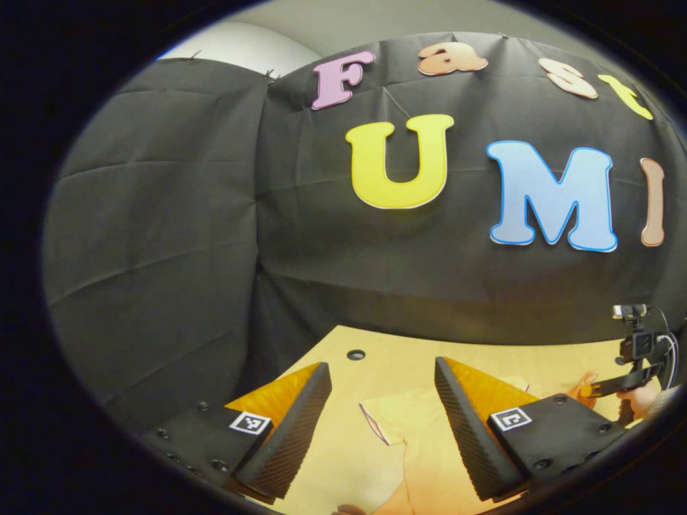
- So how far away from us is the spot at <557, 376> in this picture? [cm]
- ~32.9 cm
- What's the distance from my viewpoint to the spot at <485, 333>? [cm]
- ~57.1 cm
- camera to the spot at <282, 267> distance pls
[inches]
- ~35.4 in
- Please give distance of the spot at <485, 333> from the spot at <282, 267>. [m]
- ~0.787 m
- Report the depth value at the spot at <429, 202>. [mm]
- ~609 mm
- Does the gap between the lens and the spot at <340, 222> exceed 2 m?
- no
